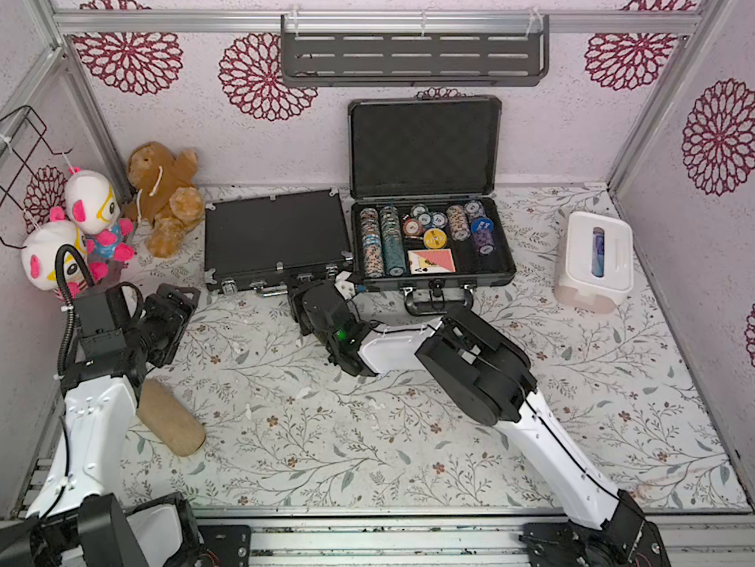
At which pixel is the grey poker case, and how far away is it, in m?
(429, 224), 1.137 m
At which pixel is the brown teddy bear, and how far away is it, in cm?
(168, 201), 101.2 cm
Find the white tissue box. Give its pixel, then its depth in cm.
(599, 273), 98.8 cm
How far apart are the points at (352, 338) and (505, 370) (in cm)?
28.7
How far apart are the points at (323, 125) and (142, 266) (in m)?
0.495
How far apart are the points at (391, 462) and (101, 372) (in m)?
0.484
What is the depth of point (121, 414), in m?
0.550
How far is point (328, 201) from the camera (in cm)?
114.3
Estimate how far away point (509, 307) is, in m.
1.031
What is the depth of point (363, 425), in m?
0.883
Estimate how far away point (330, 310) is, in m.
0.821
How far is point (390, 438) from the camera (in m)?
0.865
